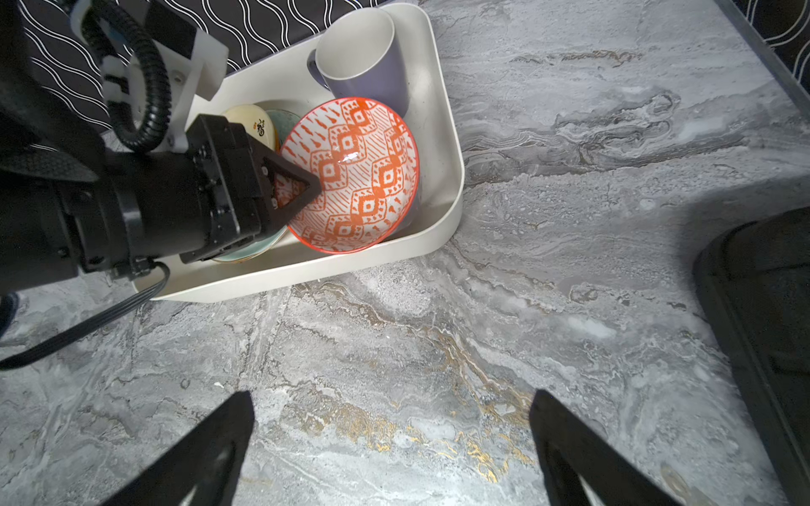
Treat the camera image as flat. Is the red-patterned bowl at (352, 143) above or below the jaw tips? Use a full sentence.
In the camera image, the red-patterned bowl at (352, 143) is above the jaw tips.
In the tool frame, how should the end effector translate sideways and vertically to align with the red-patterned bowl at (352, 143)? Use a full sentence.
Aligning the claw with the red-patterned bowl at (352, 143) in the gripper's own frame takes 34 millimetres to the left and 46 millimetres up.
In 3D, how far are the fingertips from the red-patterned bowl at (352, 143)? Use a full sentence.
The distance from the fingertips to the red-patterned bowl is 239 millimetres.
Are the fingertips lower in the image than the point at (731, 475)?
No.
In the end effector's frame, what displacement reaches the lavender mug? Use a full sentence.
Getting the fingertips onto the lavender mug requires moving 22 millimetres to the left, 134 millimetres up and 311 millimetres forward.
